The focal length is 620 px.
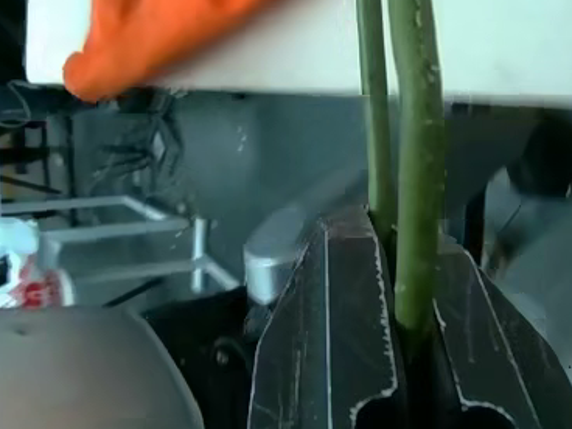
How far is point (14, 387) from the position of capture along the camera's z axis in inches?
10.86

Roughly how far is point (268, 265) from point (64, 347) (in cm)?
18.9

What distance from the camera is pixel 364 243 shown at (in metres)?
0.074

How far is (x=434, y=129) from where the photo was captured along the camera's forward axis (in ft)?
0.199

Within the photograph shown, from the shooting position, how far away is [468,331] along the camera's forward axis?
63mm

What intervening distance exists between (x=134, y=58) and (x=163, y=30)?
51mm

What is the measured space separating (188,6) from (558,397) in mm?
271

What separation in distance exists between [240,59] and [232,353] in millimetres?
153

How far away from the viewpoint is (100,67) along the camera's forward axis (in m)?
0.415

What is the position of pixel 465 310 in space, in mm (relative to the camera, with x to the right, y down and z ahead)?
(19, 10, 65)

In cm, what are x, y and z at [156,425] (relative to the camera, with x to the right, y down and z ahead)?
(-5.6, 9.1, 27.5)

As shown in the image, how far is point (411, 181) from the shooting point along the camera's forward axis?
0.063 meters

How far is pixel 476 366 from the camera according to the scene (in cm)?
6.0

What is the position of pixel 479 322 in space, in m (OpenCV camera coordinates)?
(0.021, 0.011, 0.064)

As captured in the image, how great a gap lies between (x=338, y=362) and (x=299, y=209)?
427 mm

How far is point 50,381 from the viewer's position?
0.282m

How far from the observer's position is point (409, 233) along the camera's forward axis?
0.211ft
